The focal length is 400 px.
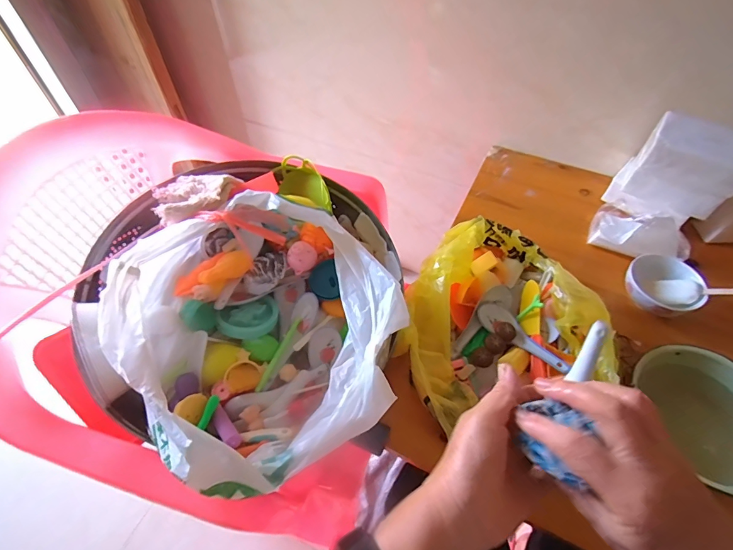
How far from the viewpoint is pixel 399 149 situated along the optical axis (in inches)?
40.30

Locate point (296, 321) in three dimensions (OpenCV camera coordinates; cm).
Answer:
(-8.7, 5.8, 49.4)

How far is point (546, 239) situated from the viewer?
2.368 feet

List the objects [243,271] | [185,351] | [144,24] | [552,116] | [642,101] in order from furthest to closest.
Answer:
[144,24] → [552,116] → [642,101] → [243,271] → [185,351]

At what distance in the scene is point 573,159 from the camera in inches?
32.24

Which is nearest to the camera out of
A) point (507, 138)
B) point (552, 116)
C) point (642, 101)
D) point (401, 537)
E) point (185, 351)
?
point (401, 537)

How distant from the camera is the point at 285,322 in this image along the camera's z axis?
19.97 inches

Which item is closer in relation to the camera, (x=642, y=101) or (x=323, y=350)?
(x=323, y=350)

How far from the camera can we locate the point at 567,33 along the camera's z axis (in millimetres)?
670

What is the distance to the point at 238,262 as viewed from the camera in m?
0.491

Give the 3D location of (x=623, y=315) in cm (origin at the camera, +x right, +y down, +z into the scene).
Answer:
(40.2, 6.4, 62.2)

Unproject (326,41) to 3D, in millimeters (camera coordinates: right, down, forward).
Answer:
(-90, -526, 898)

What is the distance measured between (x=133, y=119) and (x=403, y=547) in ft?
2.191

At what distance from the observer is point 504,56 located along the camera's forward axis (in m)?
0.756

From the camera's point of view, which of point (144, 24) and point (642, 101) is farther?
point (144, 24)

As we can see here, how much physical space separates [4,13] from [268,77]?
614 millimetres

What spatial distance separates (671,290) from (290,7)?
0.903m

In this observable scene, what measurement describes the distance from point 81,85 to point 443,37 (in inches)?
36.68

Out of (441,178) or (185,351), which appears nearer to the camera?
(185,351)

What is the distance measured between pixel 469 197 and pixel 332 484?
0.542m

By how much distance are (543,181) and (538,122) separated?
0.123m

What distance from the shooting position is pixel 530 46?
72.1 centimetres

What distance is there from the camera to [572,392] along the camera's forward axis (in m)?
0.282
